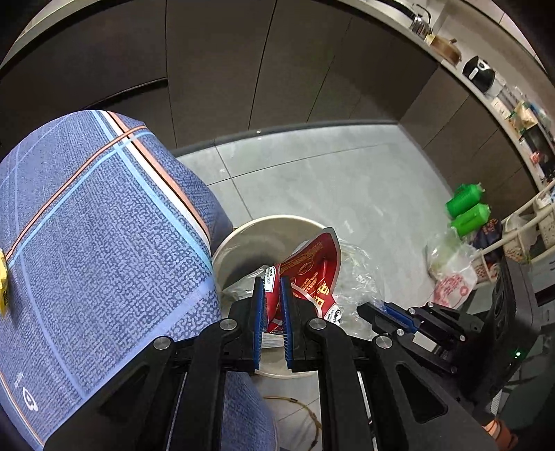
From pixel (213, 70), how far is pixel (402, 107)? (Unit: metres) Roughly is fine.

1.41 m

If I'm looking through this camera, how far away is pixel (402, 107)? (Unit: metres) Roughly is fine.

1.18 m

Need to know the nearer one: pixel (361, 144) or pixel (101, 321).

Pixel (101, 321)

